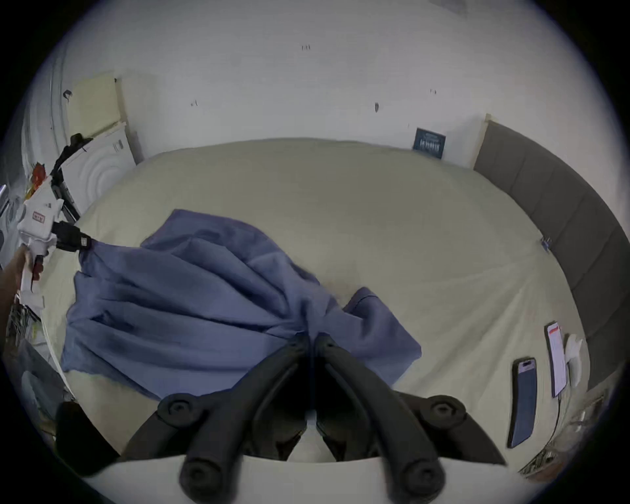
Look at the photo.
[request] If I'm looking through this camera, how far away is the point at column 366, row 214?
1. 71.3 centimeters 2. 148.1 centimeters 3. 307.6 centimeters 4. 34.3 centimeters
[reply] 4. 34.3 centimeters
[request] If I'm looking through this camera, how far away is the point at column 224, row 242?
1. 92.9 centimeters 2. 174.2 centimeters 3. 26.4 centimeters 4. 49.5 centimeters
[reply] 3. 26.4 centimeters
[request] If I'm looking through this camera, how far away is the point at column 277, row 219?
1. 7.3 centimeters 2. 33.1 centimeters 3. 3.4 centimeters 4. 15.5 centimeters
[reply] 2. 33.1 centimeters
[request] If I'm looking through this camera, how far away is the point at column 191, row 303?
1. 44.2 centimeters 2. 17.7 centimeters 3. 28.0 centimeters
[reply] 2. 17.7 centimeters
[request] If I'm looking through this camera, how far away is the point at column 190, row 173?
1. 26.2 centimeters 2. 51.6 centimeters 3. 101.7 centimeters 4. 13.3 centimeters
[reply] 2. 51.6 centimeters
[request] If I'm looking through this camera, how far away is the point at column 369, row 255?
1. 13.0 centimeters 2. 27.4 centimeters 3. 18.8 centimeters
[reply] 2. 27.4 centimeters
